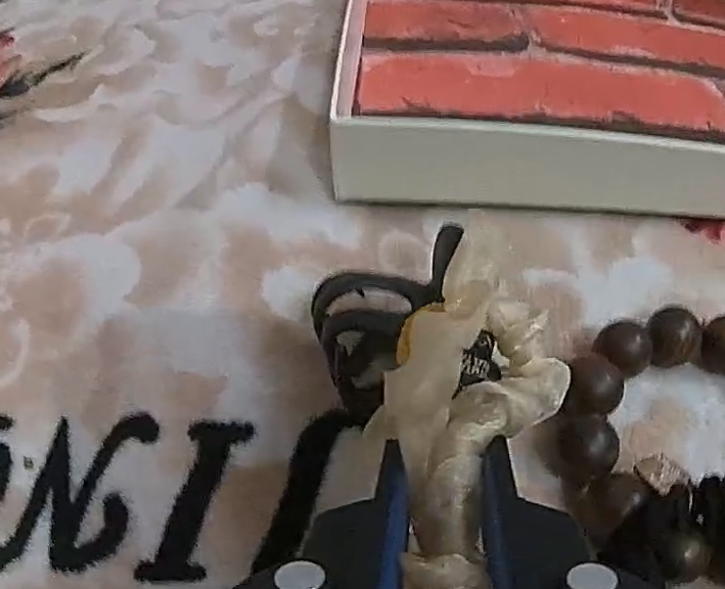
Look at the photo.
[request] Pixel (x=235, y=89) is how far from the camera in cm? Number only.
[reply] 29.6
[request] What's the camera depth reading for pixel (x=453, y=77) in cm? Number only.
[reply] 29.0
[request] Could you estimate how far pixel (x=257, y=308) is from the camera in cm? Number only.
[reply] 20.3
